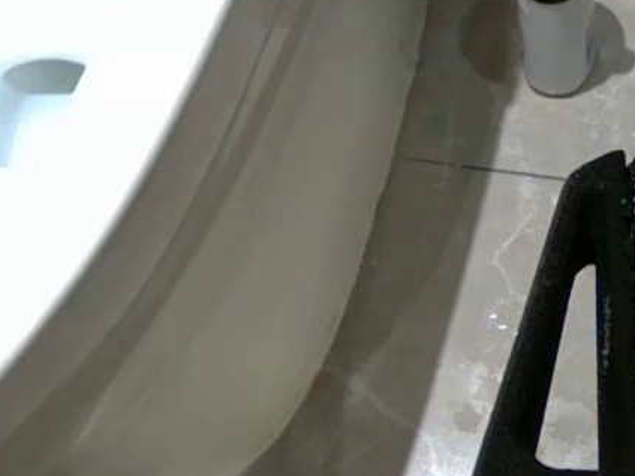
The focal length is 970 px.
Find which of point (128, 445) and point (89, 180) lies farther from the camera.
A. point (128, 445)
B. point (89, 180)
A

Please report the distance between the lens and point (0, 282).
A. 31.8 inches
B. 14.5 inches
B

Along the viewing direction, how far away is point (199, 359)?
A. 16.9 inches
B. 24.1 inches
B

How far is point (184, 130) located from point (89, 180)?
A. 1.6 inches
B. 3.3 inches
A

